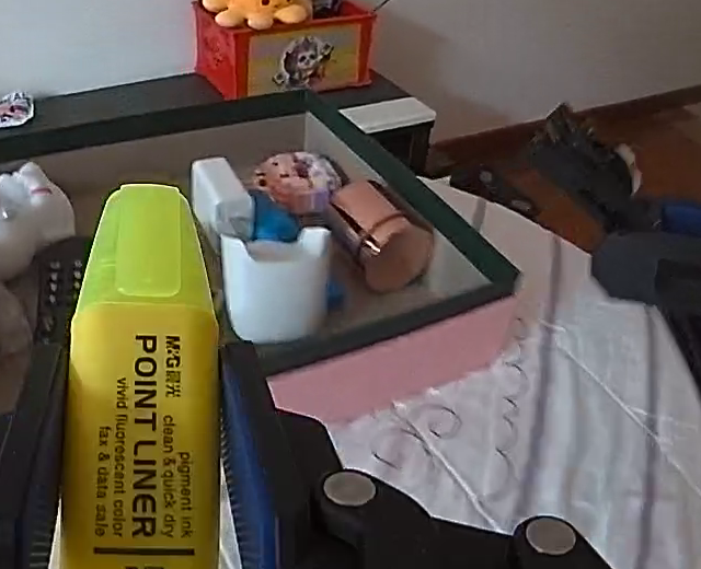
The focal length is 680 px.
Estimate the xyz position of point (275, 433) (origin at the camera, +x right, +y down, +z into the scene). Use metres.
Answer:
(-0.010, 0.021, 0.095)

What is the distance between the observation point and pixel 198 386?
108 mm

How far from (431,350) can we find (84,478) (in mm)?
240

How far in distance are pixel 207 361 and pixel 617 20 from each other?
2.413 m

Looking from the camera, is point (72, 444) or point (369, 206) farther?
point (369, 206)

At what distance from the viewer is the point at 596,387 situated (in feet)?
1.159

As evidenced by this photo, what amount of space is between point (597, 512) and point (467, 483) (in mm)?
67

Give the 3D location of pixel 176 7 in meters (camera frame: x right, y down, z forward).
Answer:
(-0.342, -0.576, 1.283)

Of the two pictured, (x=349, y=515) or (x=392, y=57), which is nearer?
(x=349, y=515)

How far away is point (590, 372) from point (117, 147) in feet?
1.082

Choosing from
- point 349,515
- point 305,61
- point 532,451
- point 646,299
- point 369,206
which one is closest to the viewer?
point 349,515

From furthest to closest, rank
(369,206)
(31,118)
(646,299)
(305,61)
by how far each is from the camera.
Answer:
(305,61) > (31,118) > (369,206) > (646,299)

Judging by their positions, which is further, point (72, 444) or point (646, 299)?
point (646, 299)

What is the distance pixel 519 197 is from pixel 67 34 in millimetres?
1277

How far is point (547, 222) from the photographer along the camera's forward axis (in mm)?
1827

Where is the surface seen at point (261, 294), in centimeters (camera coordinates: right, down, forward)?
(-4.3, 0.5, 32.6)

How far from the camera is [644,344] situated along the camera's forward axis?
15.09 inches

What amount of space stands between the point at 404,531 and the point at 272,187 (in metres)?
0.371

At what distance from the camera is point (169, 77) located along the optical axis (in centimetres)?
135.7

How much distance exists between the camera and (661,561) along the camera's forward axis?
0.890ft

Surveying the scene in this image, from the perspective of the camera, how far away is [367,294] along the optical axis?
0.390m

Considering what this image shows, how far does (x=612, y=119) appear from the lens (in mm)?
2460

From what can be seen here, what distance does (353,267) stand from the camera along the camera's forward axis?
0.406 m
